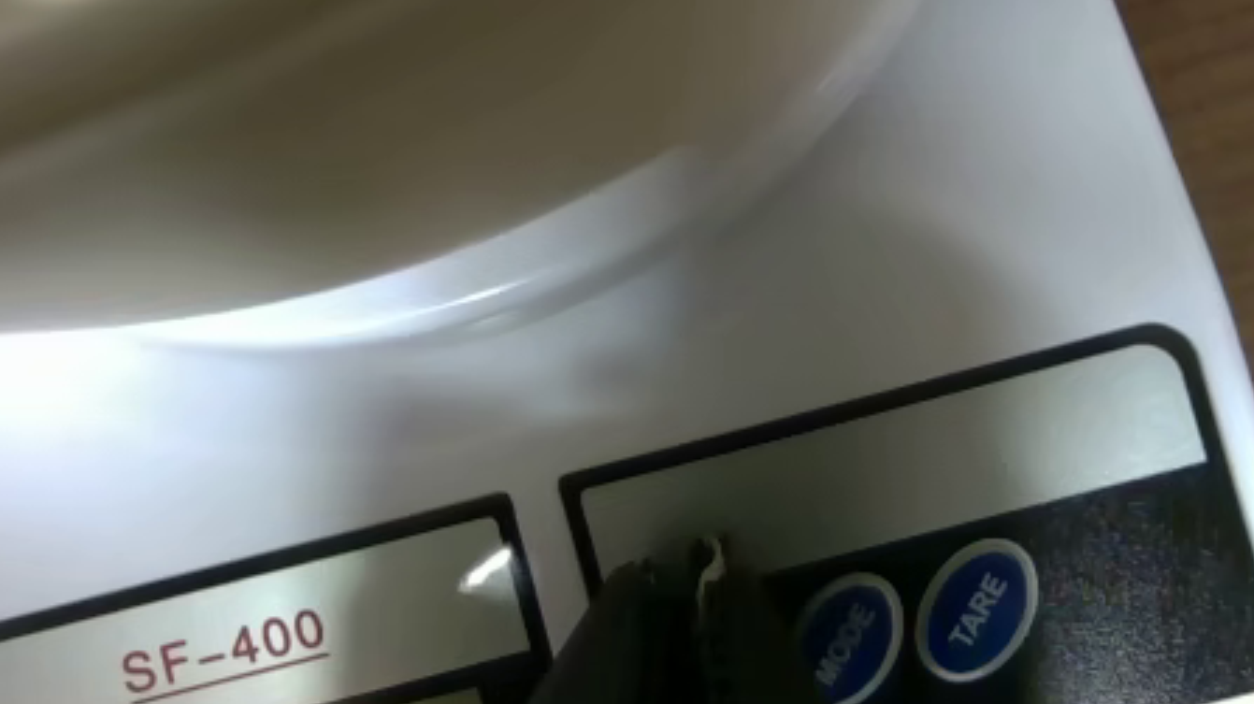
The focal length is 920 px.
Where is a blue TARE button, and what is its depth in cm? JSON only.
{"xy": [980, 598], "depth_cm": 9.4}
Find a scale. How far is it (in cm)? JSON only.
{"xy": [239, 559], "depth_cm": 9.8}
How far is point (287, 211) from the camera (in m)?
0.095
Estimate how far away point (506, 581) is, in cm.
9.7
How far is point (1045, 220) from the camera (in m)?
0.096
